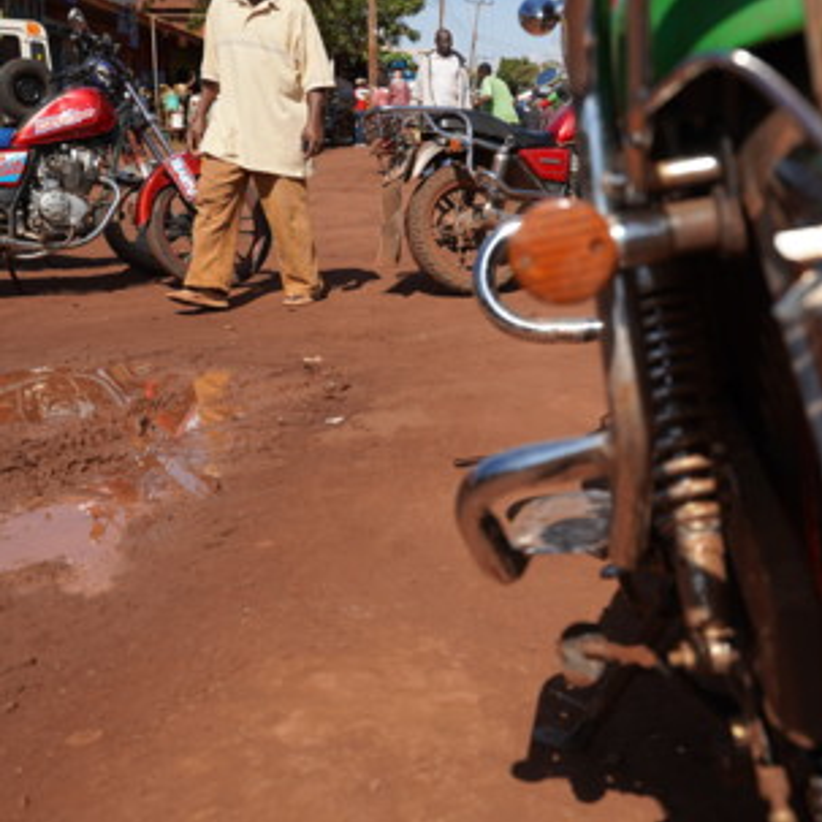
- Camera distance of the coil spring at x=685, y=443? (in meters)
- 1.22m
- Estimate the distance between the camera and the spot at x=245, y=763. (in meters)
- 1.51m
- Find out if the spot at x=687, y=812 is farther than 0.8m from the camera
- Yes
